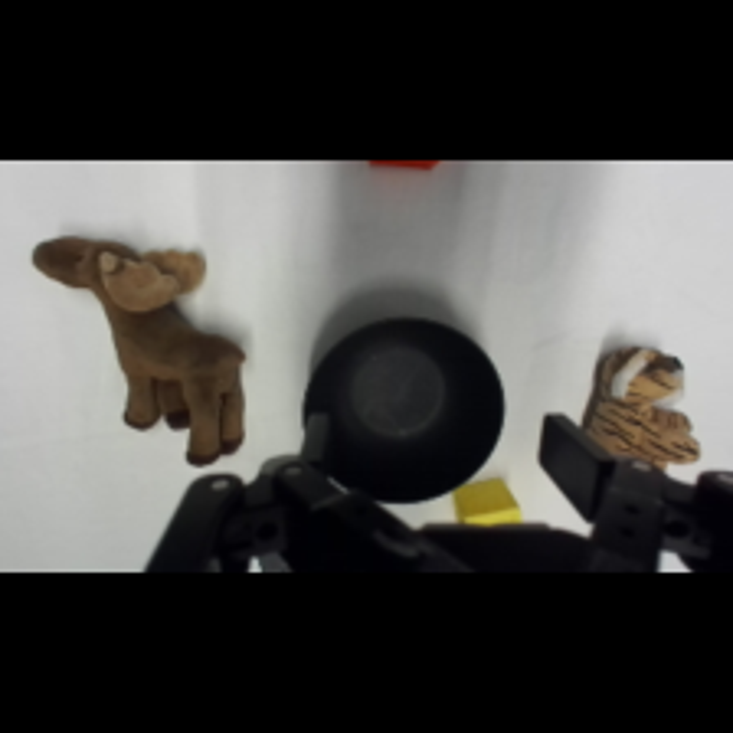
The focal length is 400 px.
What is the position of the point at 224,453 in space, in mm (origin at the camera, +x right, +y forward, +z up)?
(-142, 392, -81)

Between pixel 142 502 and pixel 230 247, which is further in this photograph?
pixel 142 502

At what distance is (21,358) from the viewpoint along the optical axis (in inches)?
15.29

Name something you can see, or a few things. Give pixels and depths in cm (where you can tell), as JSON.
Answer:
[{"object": "striped plush tiger", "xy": [643, 410], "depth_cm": 36.5}, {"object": "brown plush moose", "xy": [161, 341], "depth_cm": 33.5}, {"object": "cube", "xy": [404, 165]}, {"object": "bowl", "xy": [404, 407], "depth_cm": 40.4}]

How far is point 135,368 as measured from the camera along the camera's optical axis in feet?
1.127

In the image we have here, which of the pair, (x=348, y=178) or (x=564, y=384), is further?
(x=564, y=384)

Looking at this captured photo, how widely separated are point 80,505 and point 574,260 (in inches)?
22.63

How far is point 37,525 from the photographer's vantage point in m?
0.444

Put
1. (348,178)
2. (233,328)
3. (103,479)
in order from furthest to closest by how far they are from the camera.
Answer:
(103,479)
(233,328)
(348,178)

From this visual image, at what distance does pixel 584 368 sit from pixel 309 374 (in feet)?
0.912

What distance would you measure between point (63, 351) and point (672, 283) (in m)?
0.592

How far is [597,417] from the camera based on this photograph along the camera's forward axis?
1.286ft

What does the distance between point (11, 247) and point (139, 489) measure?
0.866ft

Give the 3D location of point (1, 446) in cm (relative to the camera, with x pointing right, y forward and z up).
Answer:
(-38.5, 41.5, -7.9)

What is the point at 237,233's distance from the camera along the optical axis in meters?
0.358

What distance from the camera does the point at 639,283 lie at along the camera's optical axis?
37.7 cm

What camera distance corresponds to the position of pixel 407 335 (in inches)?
14.66

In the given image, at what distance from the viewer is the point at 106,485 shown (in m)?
0.431
